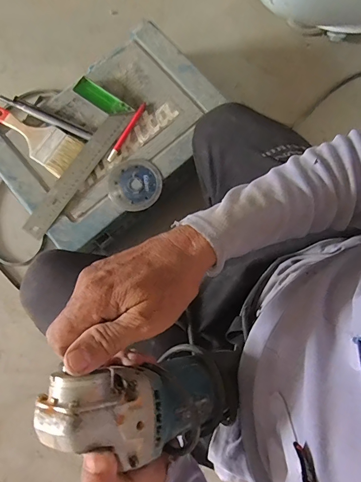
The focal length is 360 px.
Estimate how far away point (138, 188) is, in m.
0.661
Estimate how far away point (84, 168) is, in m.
0.655
